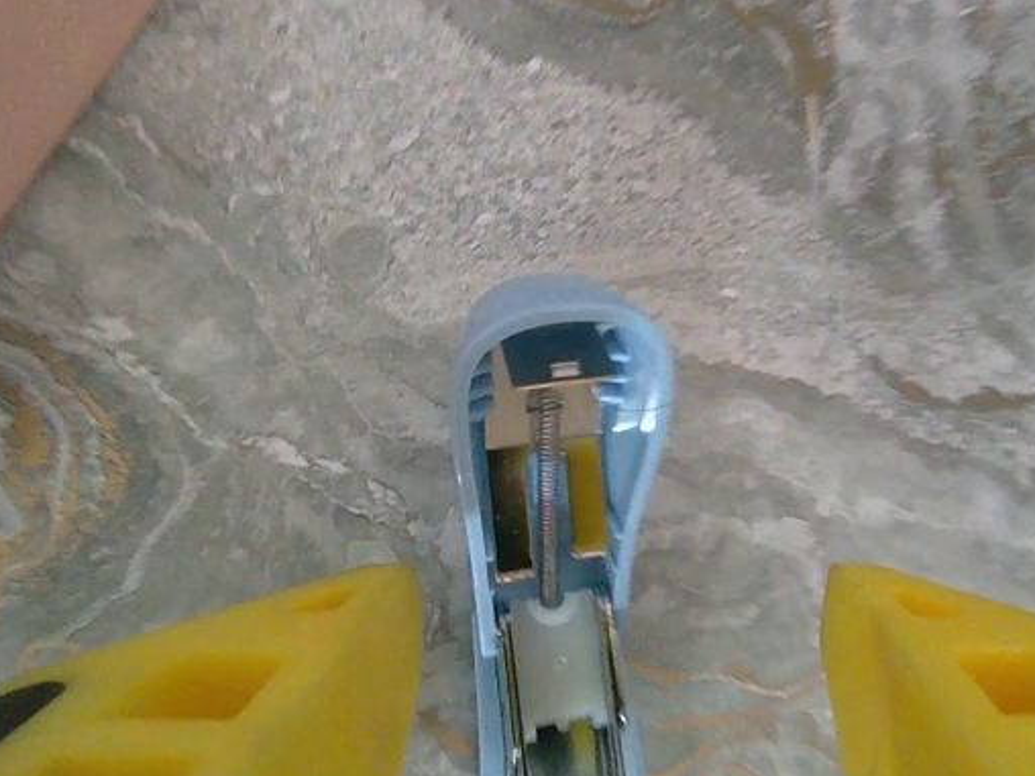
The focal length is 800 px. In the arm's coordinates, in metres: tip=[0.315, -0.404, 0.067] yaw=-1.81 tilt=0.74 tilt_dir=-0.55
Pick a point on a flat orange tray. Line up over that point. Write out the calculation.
Flat orange tray: pixel (62, 23)
Spot straight below the gripper: (570, 589)
Offset right in the image ≈ -0.075 m
Offset up in the image ≈ 0.077 m
Image right, in the arm's axes = (cos(yaw), sin(yaw)) = (cos(-1.81), sin(-1.81)) = (-0.237, -0.972)
Image up, in the arm's axes = (-sin(yaw), cos(yaw)) = (0.972, -0.237)
Move = offset right · image right + offset up · image up = -0.075 · (-0.237, -0.972) + 0.077 · (0.972, -0.237) = (0.093, 0.055) m
Goal = tip + move = (0.315, -0.404) + (0.093, 0.055) = (0.408, -0.349) m
Distance to move = √(0.093² + 0.055²) = 0.108 m
Lined up to begin with (within 0.02 m)? 0.108 ≥ 0.02, so no
